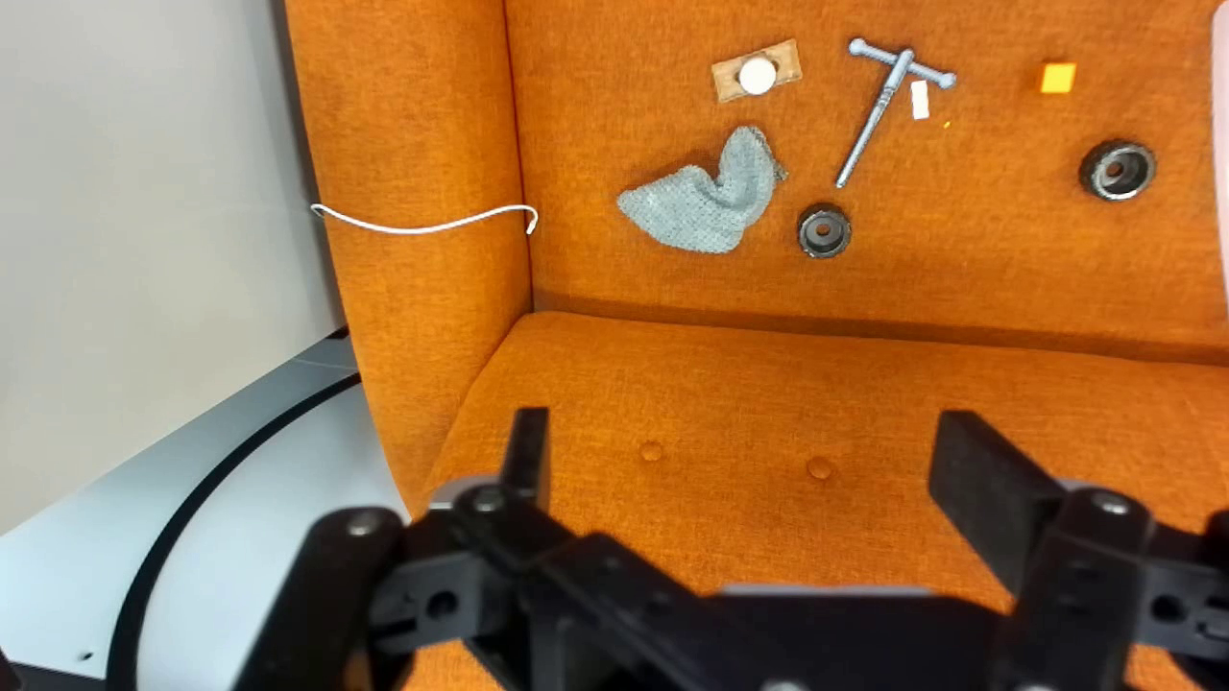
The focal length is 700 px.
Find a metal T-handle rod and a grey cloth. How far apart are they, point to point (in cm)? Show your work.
Metal T-handle rod: pixel (877, 114), depth ≈ 76.9 cm
Grey cloth: pixel (706, 197), depth ≈ 80.2 cm
Offset in the image plane ≈ 20.0 cm
Depth offset = 80.2 - 76.9 = 3.3 cm
Total distance = √(offset in the image plane² + depth offset²) = √(20.0² + 3.3²) = 20.3 cm
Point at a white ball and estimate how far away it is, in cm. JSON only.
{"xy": [758, 74], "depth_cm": 78.2}
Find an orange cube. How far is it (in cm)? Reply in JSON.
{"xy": [1057, 79], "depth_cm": 69.5}
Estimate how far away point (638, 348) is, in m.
0.87
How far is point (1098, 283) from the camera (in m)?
0.78
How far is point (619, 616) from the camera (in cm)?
8.3
